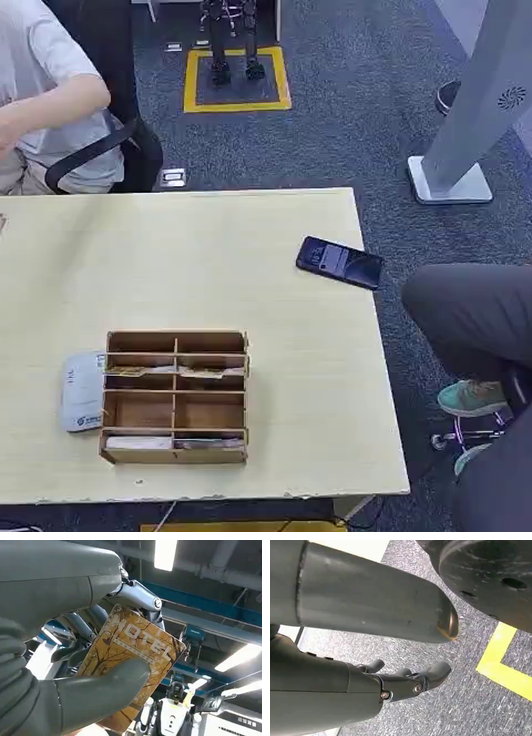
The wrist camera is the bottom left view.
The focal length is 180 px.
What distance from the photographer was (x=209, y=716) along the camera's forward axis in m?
4.002

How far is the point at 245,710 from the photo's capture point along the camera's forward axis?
4.047 metres

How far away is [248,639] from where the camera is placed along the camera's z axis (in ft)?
6.358

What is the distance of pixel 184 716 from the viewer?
155.8 cm

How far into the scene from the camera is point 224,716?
3993 mm

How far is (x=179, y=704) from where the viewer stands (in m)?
1.632

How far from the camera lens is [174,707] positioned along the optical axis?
5.227ft

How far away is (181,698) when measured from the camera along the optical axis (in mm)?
1676
